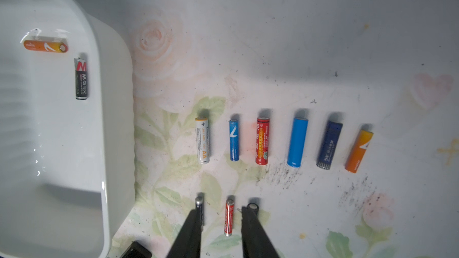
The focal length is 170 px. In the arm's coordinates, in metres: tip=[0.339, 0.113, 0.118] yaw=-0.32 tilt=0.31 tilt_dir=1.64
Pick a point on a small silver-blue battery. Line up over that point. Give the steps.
Small silver-blue battery: at (233, 123)
Spot straight below the gripper: (227, 146)
Offset right in the image ≈ 0.007 m
Offset up in the image ≈ 0.028 m
Image right, in the arm's axes = (cos(yaw), sin(yaw)) = (cos(-0.32), sin(-0.32)) = (0.949, -0.315)
Image up, in the arm's axes = (-sin(yaw), cos(yaw)) = (0.315, 0.949)
Move = offset right × image right + offset up × image up = 0.007 × (0.949, -0.315) + 0.028 × (0.315, 0.949) = (0.015, 0.024) m
Goal = tip + move = (0.339, 0.113) + (0.015, 0.024) = (0.354, 0.137) m
Length of the move = √(0.015² + 0.024²) = 0.028 m
Already lined up (within 0.02 m)? 0.028 ≥ 0.02, so no
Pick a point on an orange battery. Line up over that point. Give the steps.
Orange battery: at (364, 136)
Spot straight below the gripper: (227, 146)
Offset right in the image ≈ 0.138 m
Offset up in the image ≈ 0.018 m
Image right, in the arm's axes = (cos(yaw), sin(yaw)) = (cos(-0.32), sin(-0.32)) = (0.949, -0.315)
Image up, in the arm's axes = (-sin(yaw), cos(yaw)) = (0.315, 0.949)
Move = offset right × image right + offset up × image up = 0.138 × (0.949, -0.315) + 0.018 × (0.315, 0.949) = (0.137, -0.026) m
Goal = tip + move = (0.339, 0.113) + (0.137, -0.026) = (0.476, 0.087) m
Length of the move = √(0.137² + (-0.026)²) = 0.139 m
Already lined up (within 0.02 m)? 0.139 ≥ 0.02, so no
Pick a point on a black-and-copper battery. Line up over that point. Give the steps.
Black-and-copper battery: at (81, 63)
Spot straight below the gripper: (227, 146)
Offset right in the image ≈ -0.165 m
Offset up in the image ≈ 0.085 m
Image right, in the arm's axes = (cos(yaw), sin(yaw)) = (cos(-0.32), sin(-0.32)) = (0.949, -0.315)
Image up, in the arm's axes = (-sin(yaw), cos(yaw)) = (0.315, 0.949)
Move = offset right × image right + offset up × image up = -0.165 × (0.949, -0.315) + 0.085 × (0.315, 0.949) = (-0.130, 0.133) m
Goal = tip + move = (0.339, 0.113) + (-0.130, 0.133) = (0.209, 0.246) m
Length of the move = √((-0.130)² + 0.133²) = 0.186 m
Already lined up (within 0.02 m)? 0.186 ≥ 0.02, so no
